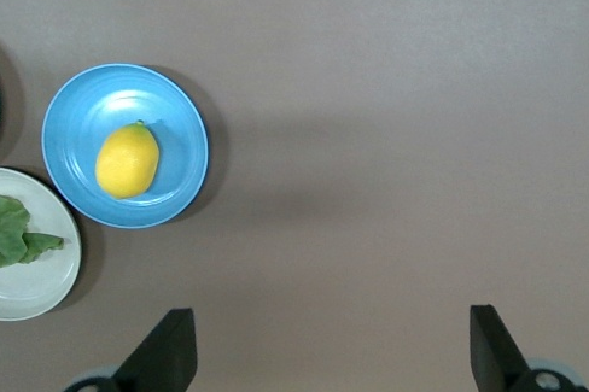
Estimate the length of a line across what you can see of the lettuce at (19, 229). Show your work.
Real size ≈ 7.6 cm
Endpoints: (19, 202), (19, 262)
Size in pixels = 262 − 202 = 60 px
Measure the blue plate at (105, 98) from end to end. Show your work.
Real size ≈ 19.6 cm
Endpoints: (42, 146), (208, 146)
Size in pixels = 208 − 42 = 166 px
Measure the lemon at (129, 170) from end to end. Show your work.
Real size ≈ 7.7 cm
Endpoints: (115, 130), (138, 195)
Size in pixels = √((138 − 115)² + (195 − 130)²) = 69 px
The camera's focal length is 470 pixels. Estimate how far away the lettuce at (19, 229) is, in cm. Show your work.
Distance = focal length × real size / size in pixels = 470 × 7.6 / 60 = 59.5 cm
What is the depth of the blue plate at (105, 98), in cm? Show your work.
Distance = focal length × real size / size in pixels = 470 × 19.6 / 166 = 55.5 cm
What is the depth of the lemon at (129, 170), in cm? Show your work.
Distance = focal length × real size / size in pixels = 470 × 7.7 / 69 = 52.4 cm
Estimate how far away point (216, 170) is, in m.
0.57
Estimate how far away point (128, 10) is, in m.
0.55
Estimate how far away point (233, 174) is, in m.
0.57
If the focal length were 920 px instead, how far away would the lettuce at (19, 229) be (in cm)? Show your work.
Distance = focal length × real size / size in pixels = 920 × 7.6 / 60 = 116.5 cm
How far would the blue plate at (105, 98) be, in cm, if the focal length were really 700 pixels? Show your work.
Distance = focal length × real size / size in pixels = 700 × 19.6 / 166 = 82.7 cm
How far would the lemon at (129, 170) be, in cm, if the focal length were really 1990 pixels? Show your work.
Distance = focal length × real size / size in pixels = 1990 × 7.7 / 69 = 222.1 cm
